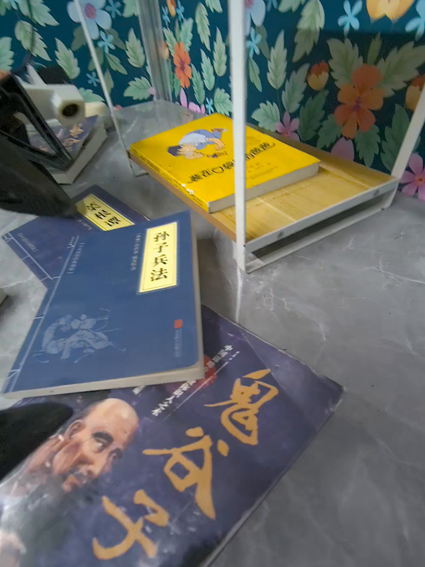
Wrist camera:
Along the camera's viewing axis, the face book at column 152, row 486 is 137 mm out.
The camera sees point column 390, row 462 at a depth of 150 mm.
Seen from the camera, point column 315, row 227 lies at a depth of 315 mm.
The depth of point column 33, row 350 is 206 mm.
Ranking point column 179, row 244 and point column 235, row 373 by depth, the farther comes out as point column 179, row 244.
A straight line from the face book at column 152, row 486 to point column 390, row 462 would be 128 mm long.
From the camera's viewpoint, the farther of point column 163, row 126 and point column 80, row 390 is point column 163, row 126.
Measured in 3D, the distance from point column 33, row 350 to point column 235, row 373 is 147 mm.
